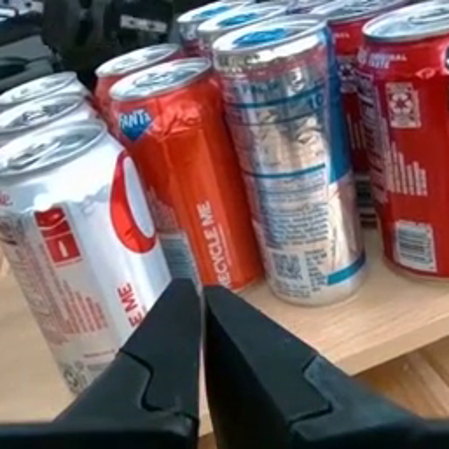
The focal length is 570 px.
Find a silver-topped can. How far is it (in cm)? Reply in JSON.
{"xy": [273, 58], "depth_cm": 23.6}
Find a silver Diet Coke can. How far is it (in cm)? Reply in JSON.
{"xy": [70, 221], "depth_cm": 21.7}
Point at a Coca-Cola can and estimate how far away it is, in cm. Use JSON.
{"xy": [439, 51], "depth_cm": 22.2}
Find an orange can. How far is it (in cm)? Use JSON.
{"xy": [172, 130], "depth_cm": 26.7}
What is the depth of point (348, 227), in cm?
27.3
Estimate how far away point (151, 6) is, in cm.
56.2
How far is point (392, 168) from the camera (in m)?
0.255
